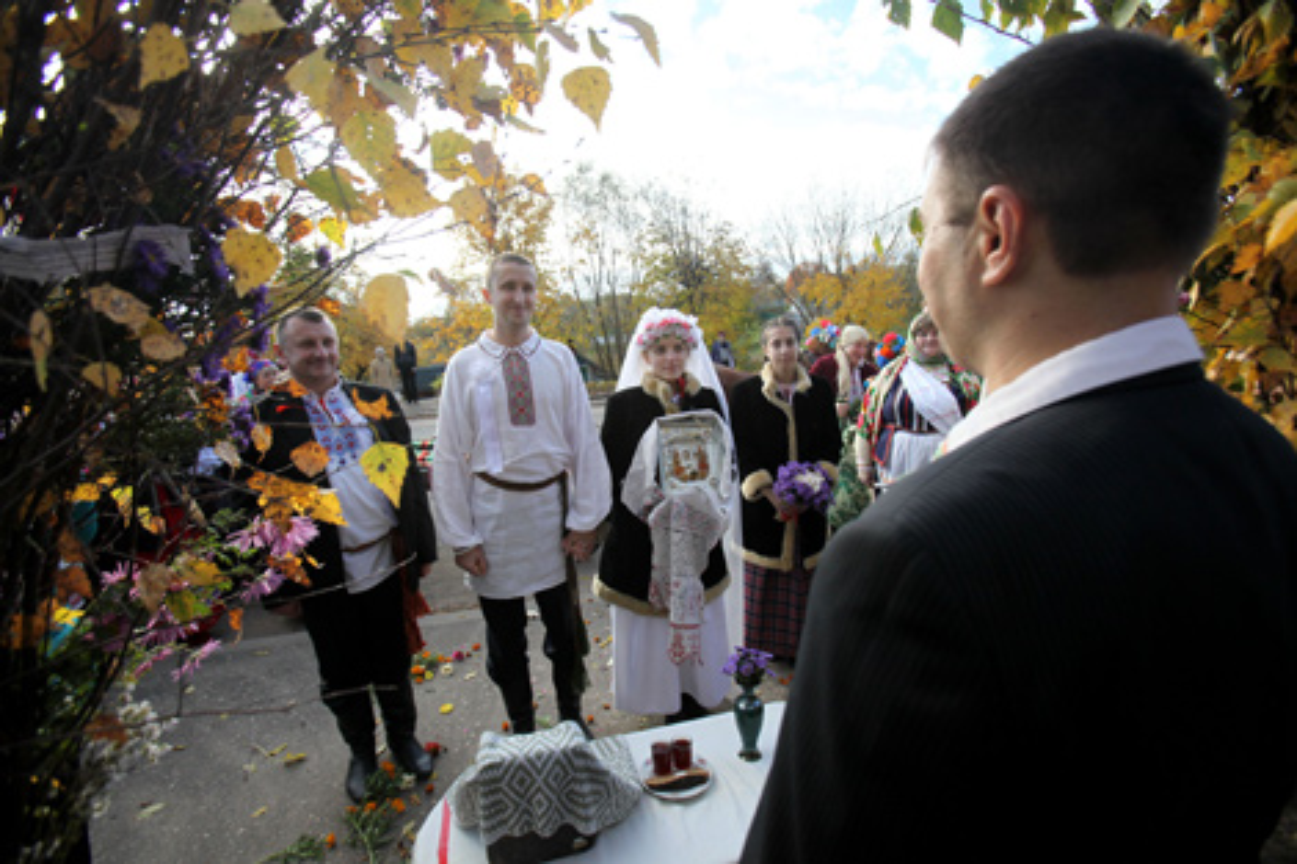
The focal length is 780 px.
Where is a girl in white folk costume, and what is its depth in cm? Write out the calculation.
Position in the image: (655, 539)
Edges: (660, 310), (671, 719)
Apparent size = sqrt((671 - 660)^2 + (719 - 310)^2) = 409 px
True size: about 162.3 cm
Depth = focal length * true size / apparent size = 780 * 162.3 / 409 = 309.5 cm
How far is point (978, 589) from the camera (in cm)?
91.0
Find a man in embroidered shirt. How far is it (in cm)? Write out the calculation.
Position in the image: (357, 547)
Edges: (313, 310), (362, 796)
Apparent size = sqrt((362 - 313)^2 + (796 - 310)^2) = 488 px
True size: about 173.5 cm
Depth = focal length * true size / apparent size = 780 * 173.5 / 488 = 277.3 cm
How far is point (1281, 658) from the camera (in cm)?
97.3
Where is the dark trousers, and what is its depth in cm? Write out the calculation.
Position in the image: (517, 650)
Edges: (520, 597), (531, 716)
Apparent size = sqrt((531 - 520)^2 + (716 - 597)^2) = 120 px
True size: about 44.4 cm
Depth = focal length * true size / apparent size = 780 * 44.4 / 120 = 288.6 cm
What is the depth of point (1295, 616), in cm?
99.8
